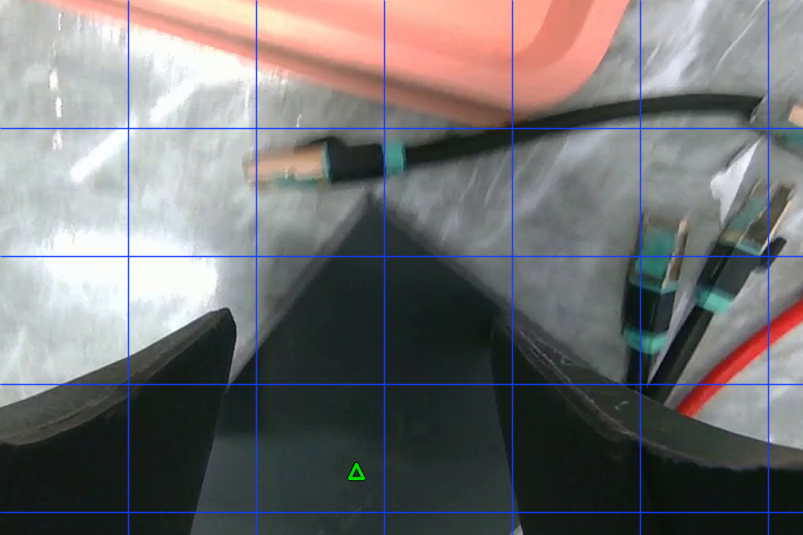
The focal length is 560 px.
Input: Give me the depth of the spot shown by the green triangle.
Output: 163 mm
